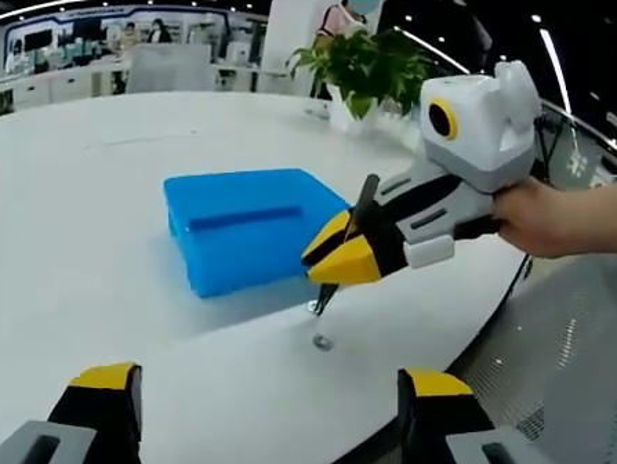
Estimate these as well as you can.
Estimate the real-world distance between the spot at (452,352) and the spot at (399,297). Tell me briefly. Answer: Somewhere around 0.079 m.
Depth to the tweezers at (323,294), please. Tell me briefly. Answer: Estimated at 0.222 m.
how far away is the loose washer at (322,344) from the tweezers at (323,294)
Tell me briefly. Answer: Somewhere around 0.039 m.
The loose washer at (322,344) vs the spot at (399,297): is the first one farther from the camera? Reply YES or NO. Answer: NO
If I'm looking through this camera, how far away is the spot at (80,43)? Answer in a sentence. Answer: That's 2.781 m.
Estimate the camera's range to the blue container at (231,269). Tell me briefly. Answer: Approximately 0.217 m.
Is the spot at (308,0) set back farther from the camera than the spot at (163,267)? Reply YES or NO. Answer: YES
quick check: the spot at (479,264) or the spot at (247,271) closer to cam? Tell me briefly. Answer: The spot at (247,271), by the look of it.
